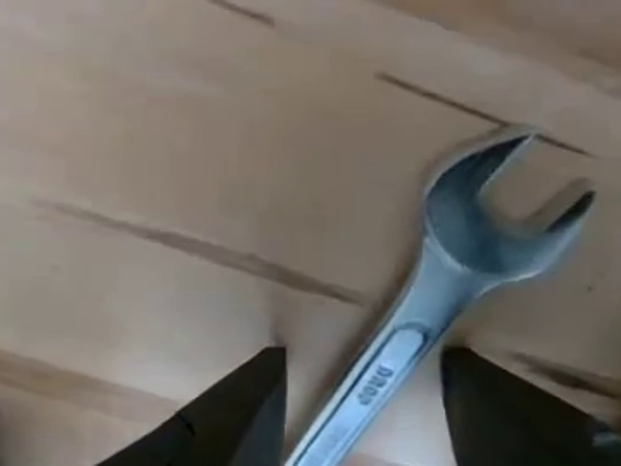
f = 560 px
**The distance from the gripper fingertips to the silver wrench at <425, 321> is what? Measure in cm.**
I estimate 2.2 centimetres.

